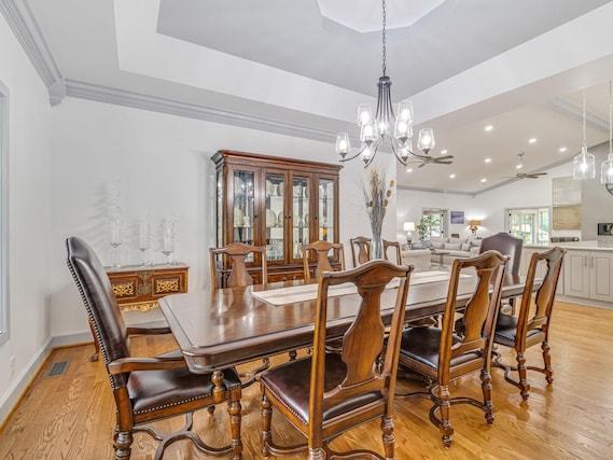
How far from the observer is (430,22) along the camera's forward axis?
2.71 metres

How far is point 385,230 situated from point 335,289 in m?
3.21

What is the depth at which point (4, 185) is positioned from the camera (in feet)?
6.85

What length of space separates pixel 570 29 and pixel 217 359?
359 centimetres

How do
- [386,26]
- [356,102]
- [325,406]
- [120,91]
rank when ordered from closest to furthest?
[325,406]
[386,26]
[120,91]
[356,102]

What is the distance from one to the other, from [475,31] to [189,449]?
12.2 feet

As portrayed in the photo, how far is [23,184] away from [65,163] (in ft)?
2.96

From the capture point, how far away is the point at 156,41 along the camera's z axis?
2914 millimetres

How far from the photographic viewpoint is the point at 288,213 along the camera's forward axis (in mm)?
3904

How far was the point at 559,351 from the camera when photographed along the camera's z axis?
294cm

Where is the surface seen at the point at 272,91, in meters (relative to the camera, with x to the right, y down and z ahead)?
(-0.37, -1.52, 3.54)

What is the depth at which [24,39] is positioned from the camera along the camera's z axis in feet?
7.75

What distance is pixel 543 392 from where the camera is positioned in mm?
2235

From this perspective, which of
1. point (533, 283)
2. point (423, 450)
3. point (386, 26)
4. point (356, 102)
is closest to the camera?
point (423, 450)

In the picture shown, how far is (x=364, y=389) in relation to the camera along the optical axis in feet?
4.44

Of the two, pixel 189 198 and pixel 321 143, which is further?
pixel 321 143

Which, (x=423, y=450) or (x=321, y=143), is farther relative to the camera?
(x=321, y=143)

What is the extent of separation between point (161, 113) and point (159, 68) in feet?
2.24

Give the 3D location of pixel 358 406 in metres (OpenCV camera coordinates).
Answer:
(0.22, 0.75, 1.36)

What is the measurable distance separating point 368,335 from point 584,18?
3.13 m

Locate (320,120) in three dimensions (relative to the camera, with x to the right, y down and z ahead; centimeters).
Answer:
(18, -138, 407)

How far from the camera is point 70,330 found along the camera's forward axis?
128 inches

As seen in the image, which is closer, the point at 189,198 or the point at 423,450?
the point at 423,450
